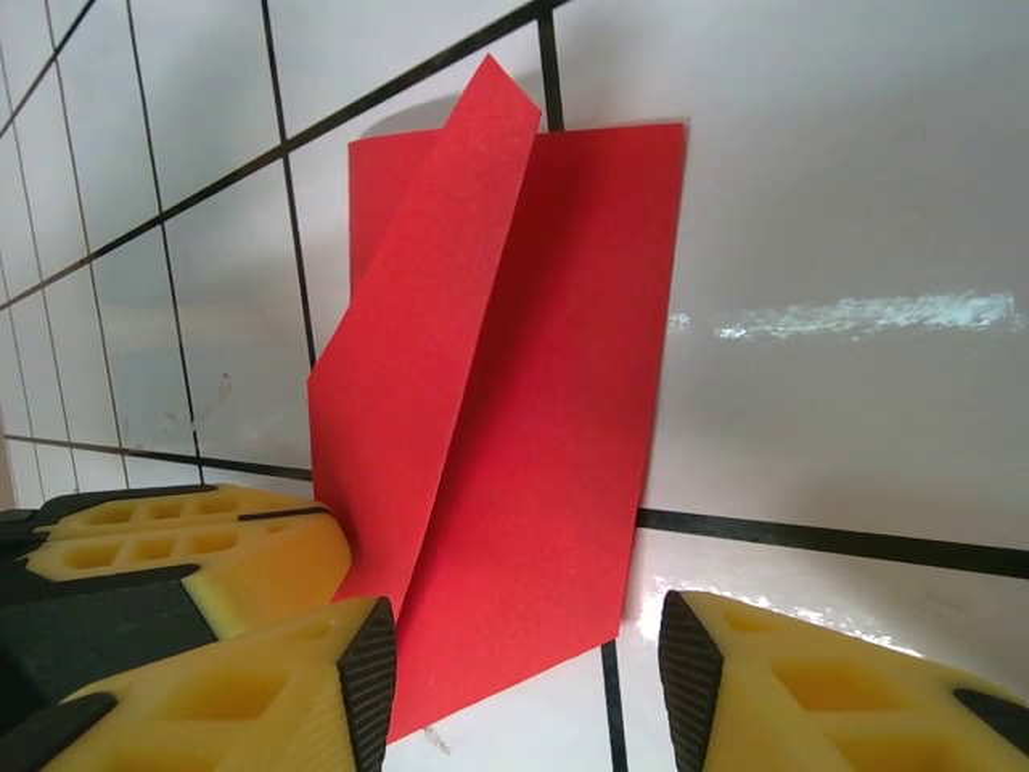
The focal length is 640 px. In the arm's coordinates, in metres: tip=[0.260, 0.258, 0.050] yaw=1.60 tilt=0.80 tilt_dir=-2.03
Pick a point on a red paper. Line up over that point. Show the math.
Red paper: at (523, 562)
Where the gripper would land: (662, 552)
Offset right in the picture ≈ -0.032 m
Offset up in the picture ≈ -0.009 m
Picture right, in the arm's axes = (cos(yaw), sin(yaw)) = (cos(1.60), sin(1.60)) = (-0.029, 1.000)
Picture up, in the arm's axes = (-sin(yaw), cos(yaw)) = (-1.000, -0.029)
Move = offset right × picture right + offset up × picture up = -0.032 × (-0.029, 1.000) + (-0.009) × (-1.000, -0.029) = (0.010, -0.032) m
Goal = tip + move = (0.260, 0.258) + (0.010, -0.032) = (0.270, 0.226) m
Length of the move = √(0.010² + (-0.032)²) = 0.034 m
Lined up already (within 0.02 m)? 0.034 ≥ 0.02, so no
